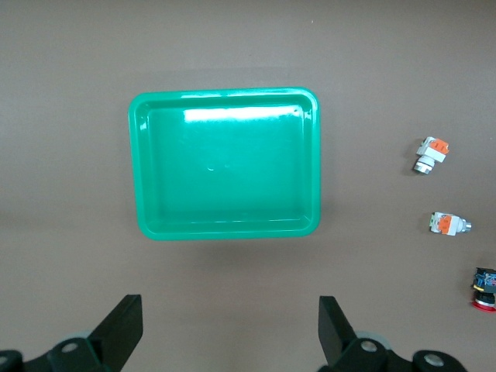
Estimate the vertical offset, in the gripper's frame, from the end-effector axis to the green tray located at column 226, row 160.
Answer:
You'd move 8.0cm up.
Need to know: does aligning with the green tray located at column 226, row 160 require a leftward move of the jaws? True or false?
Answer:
true
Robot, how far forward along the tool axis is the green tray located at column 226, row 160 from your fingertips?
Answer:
Something like 40.1cm.
